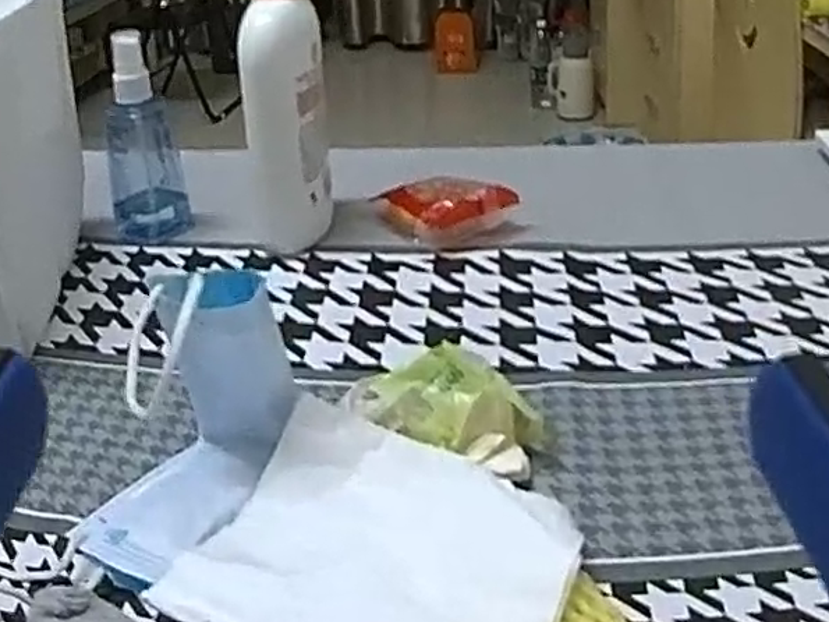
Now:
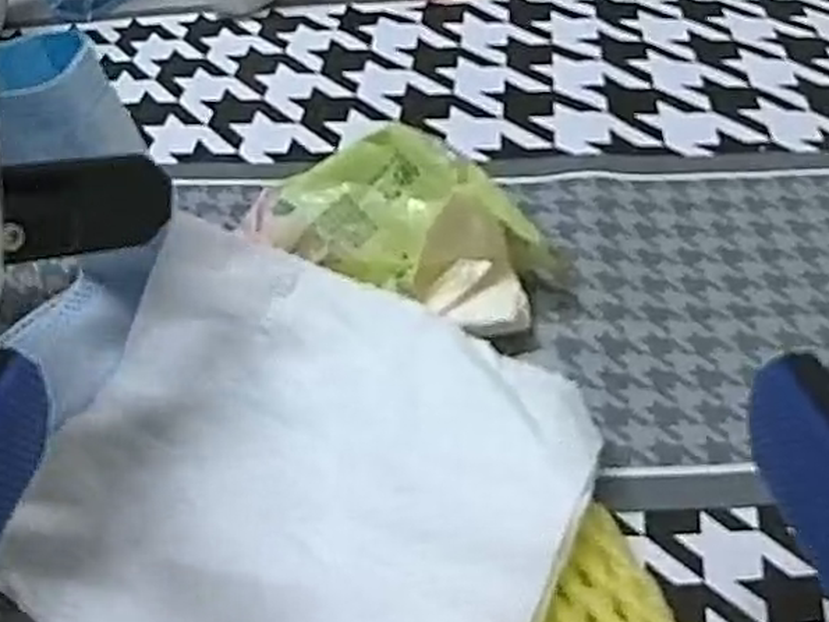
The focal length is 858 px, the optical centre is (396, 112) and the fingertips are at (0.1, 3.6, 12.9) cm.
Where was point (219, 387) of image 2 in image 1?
[333, 504]
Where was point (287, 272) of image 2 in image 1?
[376, 436]
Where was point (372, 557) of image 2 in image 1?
[445, 596]
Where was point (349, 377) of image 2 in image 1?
[420, 498]
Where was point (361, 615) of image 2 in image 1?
out of view
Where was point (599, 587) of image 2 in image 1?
[588, 616]
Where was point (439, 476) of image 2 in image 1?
[487, 551]
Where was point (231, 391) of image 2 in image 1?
[342, 507]
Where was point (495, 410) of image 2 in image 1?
[518, 517]
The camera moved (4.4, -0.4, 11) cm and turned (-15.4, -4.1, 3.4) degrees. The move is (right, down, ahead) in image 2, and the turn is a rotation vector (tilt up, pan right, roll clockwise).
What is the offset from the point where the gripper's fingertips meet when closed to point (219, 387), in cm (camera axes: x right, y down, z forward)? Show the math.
Match in image 1: (333, 504)
Lens distortion: large, but it has little effect on this depth
With the camera's turn undone = (333, 504) rotated by (15.4, 4.1, -3.4) degrees = (412, 251)
Disparity in x = 412 − 219 = 193 px
Pixels from centre = 412 − 396 = 16 px
Depth = (focal length × move right − pixels from centre × move ahead) / disparity = (858 × 4.4 − 16 × 11) / 193 = (3775.2 − 176) / 193 = 3599.2 / 193 = 18.6 cm
Right of the camera ≈ -4.1 cm
Down from the camera ≈ 6.3 cm
Offset = (right, down, depth) − fingertips = (-4.1, 6.3, 18.6) − (0.1, 3.6, 12.9) = (-4.2, 2.7, 5.7) cm
Between the fingers? no
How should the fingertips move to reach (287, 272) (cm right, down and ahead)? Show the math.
Match in image 1: (376, 436)
Lens distortion: small
With the camera's turn undone = (376, 436) rotated by (15.4, 4.1, -3.4) degrees = (449, 191)
Disparity in x = 449 − 287 = 162 px
Pixels from centre = 449 − 396 = 53 px
Depth = (focal length × move right − pixels from centre × move ahead) / disparity = (858 × 4.4 − 53 × 11) / 162 = (3775.2 − 583) / 162 = 3192.2 / 162 = 19.7 cm
Right of the camera = (x − centre x) × depth / focal length = (287 − 396) × 19.7 / 858 = -2.5 cm
Down from the camera = (y − centre y) × depth / focal length = (272 − 112) × 19.7 / 858 = 3.7 cm
Offset = (right, down, depth) − fingertips = (-2.5, 3.7, 19.7) − (0.1, 3.6, 12.9) = (-2.6, 0.1, 6.8) cm
Between the fingers? no
